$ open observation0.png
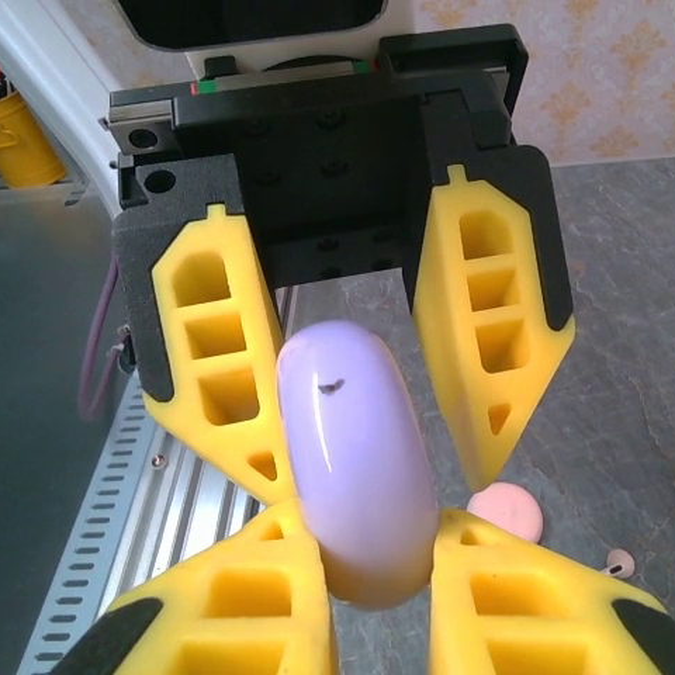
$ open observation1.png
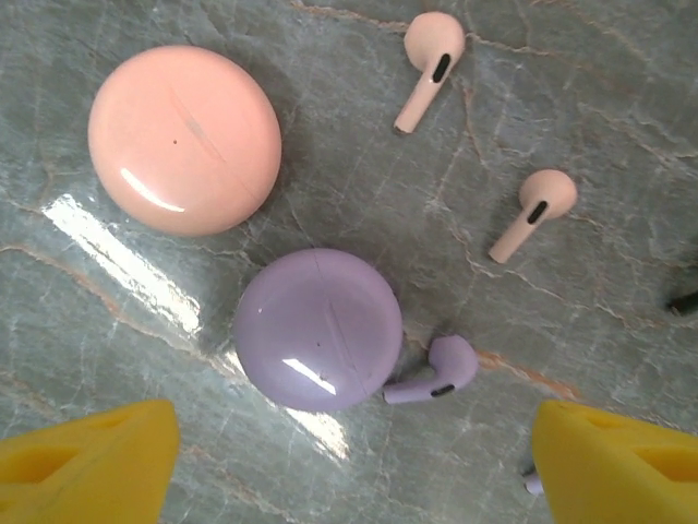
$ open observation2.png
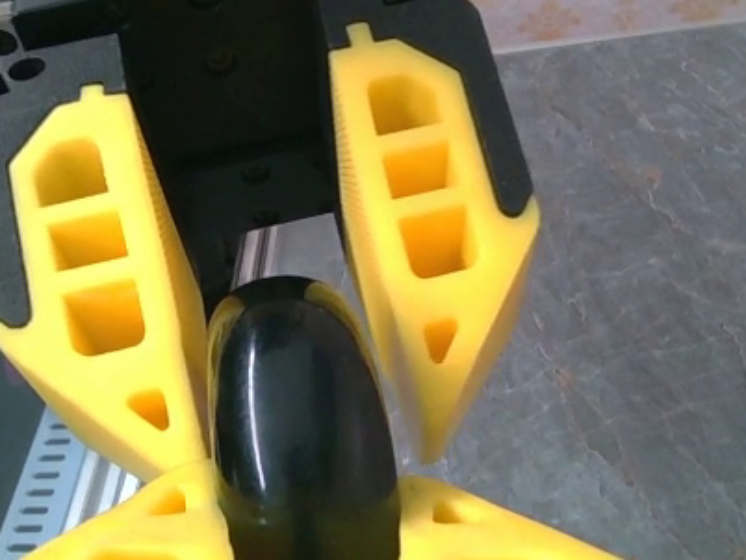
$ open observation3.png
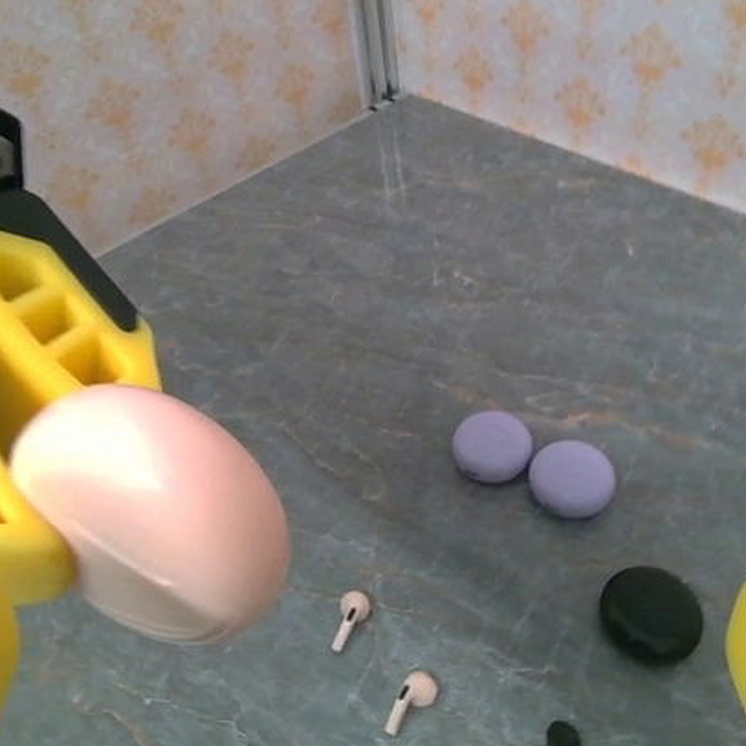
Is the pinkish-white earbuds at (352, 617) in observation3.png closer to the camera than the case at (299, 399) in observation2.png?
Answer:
no
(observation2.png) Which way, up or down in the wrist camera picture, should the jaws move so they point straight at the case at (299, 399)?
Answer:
up
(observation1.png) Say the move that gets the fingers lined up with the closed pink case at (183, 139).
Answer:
left 1.7 in; up 2.1 in
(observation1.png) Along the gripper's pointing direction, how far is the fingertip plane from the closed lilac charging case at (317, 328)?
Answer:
1.2 in
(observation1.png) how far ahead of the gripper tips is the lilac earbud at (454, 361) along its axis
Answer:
1.5 in
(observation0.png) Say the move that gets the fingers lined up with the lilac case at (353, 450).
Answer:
left 0.2 in; up 1.0 in
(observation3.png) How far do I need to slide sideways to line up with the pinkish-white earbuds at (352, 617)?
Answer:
left 0.4 in
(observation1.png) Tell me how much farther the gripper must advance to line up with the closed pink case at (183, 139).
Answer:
1.7 in
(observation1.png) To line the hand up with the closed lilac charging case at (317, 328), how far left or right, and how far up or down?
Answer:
left 0.4 in; up 0.1 in
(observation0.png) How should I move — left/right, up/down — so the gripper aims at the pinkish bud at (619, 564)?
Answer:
right 5.6 in; down 7.9 in
